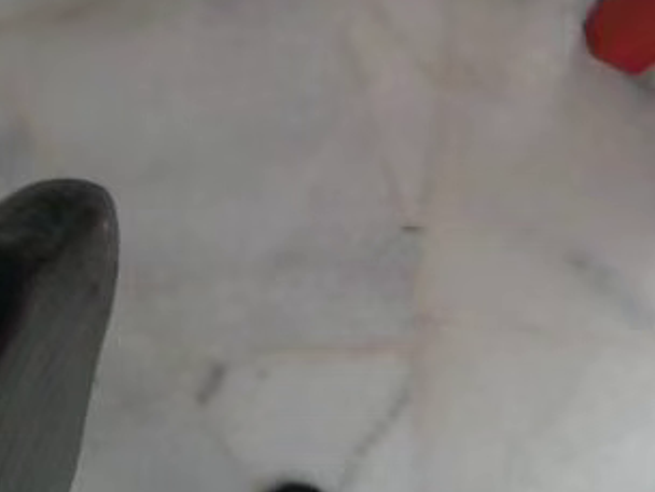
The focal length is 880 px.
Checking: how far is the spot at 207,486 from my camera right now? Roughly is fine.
About 678 millimetres
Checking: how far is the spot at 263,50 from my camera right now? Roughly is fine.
About 729 millimetres
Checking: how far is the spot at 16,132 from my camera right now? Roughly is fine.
About 712 millimetres
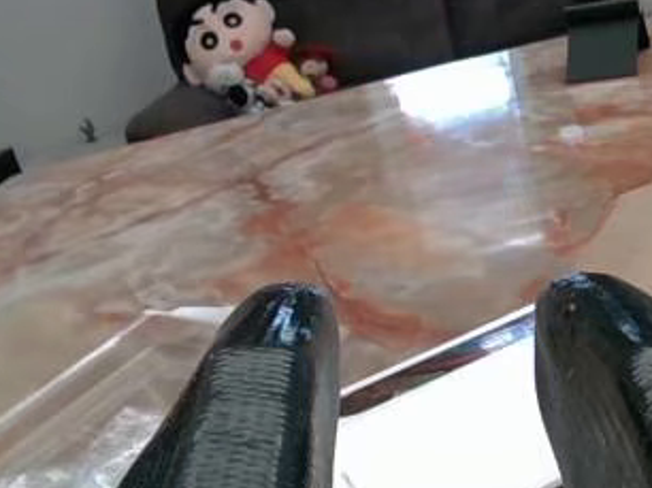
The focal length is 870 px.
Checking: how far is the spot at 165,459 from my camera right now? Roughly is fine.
About 65 millimetres
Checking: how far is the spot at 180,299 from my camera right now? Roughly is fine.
About 545 millimetres
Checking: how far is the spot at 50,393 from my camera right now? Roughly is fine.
About 467 millimetres
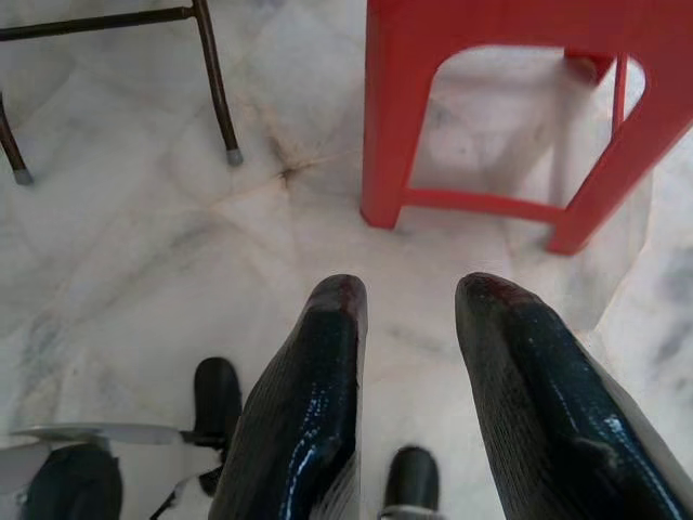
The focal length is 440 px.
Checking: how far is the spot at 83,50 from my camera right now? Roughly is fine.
About 871 millimetres
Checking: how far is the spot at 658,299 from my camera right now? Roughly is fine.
About 645 millimetres
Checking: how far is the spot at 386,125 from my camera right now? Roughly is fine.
About 445 millimetres
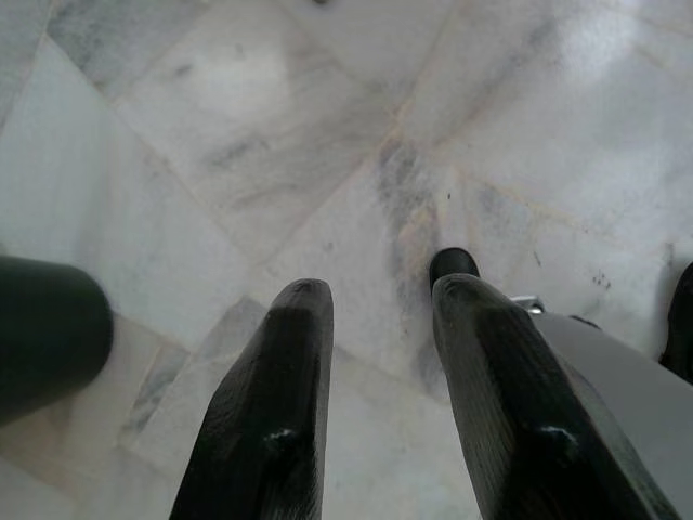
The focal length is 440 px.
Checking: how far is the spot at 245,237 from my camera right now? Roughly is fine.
About 698 millimetres
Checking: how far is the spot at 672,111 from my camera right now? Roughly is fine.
About 616 millimetres
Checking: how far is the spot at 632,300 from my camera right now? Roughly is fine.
About 607 millimetres
